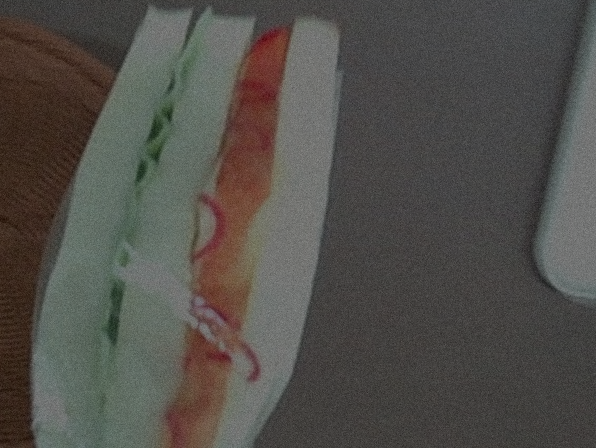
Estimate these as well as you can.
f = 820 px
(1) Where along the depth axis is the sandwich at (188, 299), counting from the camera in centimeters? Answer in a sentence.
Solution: The distance from the camera to the sandwich at (188, 299) is 13.8 cm.
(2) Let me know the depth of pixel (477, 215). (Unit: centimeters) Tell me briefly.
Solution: The scene depth at pixel (477, 215) is 54.4 cm.
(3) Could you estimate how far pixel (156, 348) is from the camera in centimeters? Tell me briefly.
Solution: The distance from the camera to pixel (156, 348) is 13.5 cm.
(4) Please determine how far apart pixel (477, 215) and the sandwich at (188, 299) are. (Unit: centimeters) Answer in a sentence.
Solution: distance from pixel (477, 215) to the sandwich at (188, 299) is roughly 42.8 cm
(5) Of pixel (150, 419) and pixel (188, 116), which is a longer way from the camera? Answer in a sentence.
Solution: Between pixel (150, 419) and pixel (188, 116), the more distant from the lens is pixel (188, 116).
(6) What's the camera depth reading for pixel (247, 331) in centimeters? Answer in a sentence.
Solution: Relative to the camera, pixel (247, 331) sits at a depth of 13.9 cm.
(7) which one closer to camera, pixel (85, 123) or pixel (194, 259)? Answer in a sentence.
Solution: For pixel (85, 123) versus pixel (194, 259), closer to the camera is pixel (194, 259).
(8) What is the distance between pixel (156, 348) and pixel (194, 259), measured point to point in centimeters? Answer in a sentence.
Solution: In the real scene, pixel (156, 348) and pixel (194, 259) are separated by 1.7 cm, point to point.
